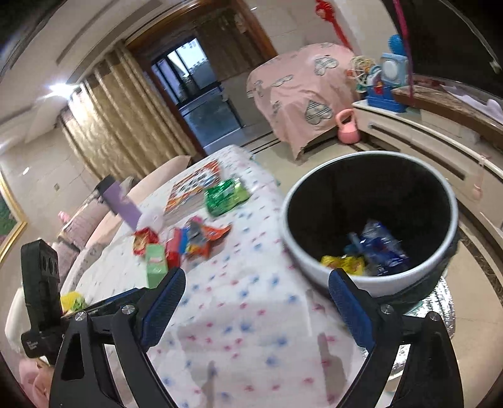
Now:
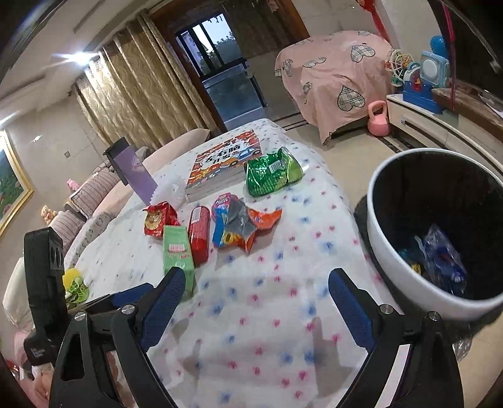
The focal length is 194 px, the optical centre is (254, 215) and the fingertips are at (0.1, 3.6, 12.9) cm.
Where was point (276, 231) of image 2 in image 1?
[227, 241]
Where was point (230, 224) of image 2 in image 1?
[193, 239]
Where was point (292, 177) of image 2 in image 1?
[241, 198]
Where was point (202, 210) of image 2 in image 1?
[176, 230]
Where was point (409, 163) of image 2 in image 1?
[333, 173]
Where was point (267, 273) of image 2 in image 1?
[218, 271]
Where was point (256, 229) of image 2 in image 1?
[208, 240]
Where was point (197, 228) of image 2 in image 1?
[171, 245]
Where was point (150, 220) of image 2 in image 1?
[137, 243]
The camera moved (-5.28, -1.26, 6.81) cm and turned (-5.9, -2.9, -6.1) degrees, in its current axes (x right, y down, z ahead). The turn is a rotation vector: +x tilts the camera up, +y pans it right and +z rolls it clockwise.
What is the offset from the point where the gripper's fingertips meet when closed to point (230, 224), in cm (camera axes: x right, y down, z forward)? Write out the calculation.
Same point in image 1: (193, 239)
Lens distortion: too large to triangulate
Depth: about 20.9 cm
Right of the camera: about -2.7 cm
Down from the camera: about 1.1 cm
Offset = (right, down, depth) - fingertips = (-2.7, 1.1, 20.9) - (0.1, 3.6, 12.9) = (-2.8, -2.5, 8.0) cm
Between the fingers? no
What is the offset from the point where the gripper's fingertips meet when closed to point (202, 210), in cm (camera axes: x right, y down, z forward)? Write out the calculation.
Same point in image 1: (176, 230)
Lens distortion: too large to triangulate
Depth: about 27.1 cm
Right of the camera = (x - centre x) * depth / focal length = (202 - 254) * 27.1 / 194 = -7.3 cm
Down from the camera = (y - centre y) * depth / focal length = (210 - 215) * 27.1 / 194 = -0.7 cm
Offset = (right, down, depth) - fingertips = (-7.3, -0.7, 27.1) - (0.1, 3.6, 12.9) = (-7.4, -4.3, 14.2) cm
Between the fingers? no
